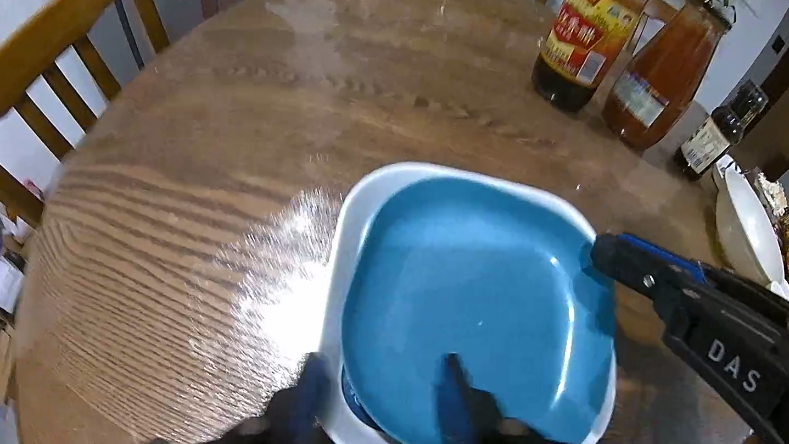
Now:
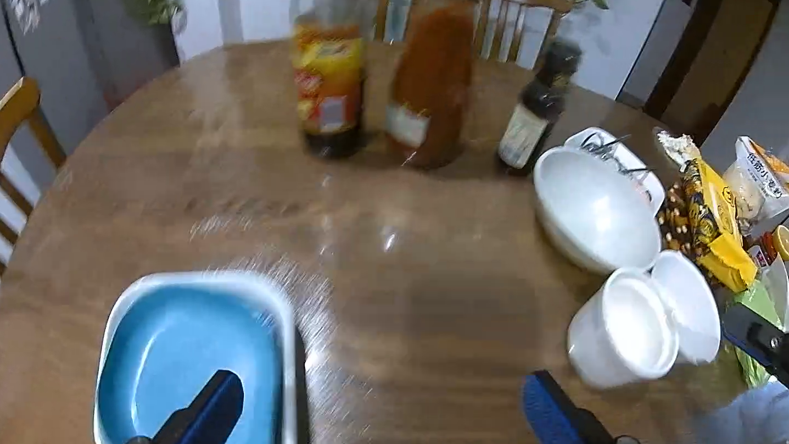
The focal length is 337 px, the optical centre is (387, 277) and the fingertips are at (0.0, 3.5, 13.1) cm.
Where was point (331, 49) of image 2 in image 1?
[618, 12]
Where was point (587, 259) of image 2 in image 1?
[754, 267]
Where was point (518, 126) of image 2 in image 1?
[707, 139]
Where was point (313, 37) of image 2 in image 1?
out of view
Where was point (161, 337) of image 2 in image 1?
[438, 239]
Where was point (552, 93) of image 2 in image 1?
[739, 122]
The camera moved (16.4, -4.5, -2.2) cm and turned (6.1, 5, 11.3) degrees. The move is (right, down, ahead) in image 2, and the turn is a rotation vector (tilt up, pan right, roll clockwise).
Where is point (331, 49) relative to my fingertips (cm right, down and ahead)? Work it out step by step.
In image 1: (618, 12)
Lens distortion: too large to triangulate
Depth ≈ 20.5 cm
Right of the camera ≈ -4.1 cm
Down from the camera ≈ -16.8 cm
Offset = (right, down, depth) - fingertips = (-4.1, -16.8, 20.5) - (0.0, 3.5, 13.1) = (-4.1, -20.3, 7.4) cm
Would closing now pinch that exact spot? no
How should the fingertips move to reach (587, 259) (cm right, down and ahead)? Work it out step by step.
In image 1: (754, 267)
Lens distortion: too large to triangulate
Depth ≈ 22.2 cm
Right of the camera ≈ 15.1 cm
Down from the camera ≈ -1.4 cm
Offset = (right, down, depth) - fingertips = (15.1, -1.4, 22.2) - (0.0, 3.5, 13.1) = (15.1, -4.9, 9.1) cm
Would closing now pinch that exact spot? no
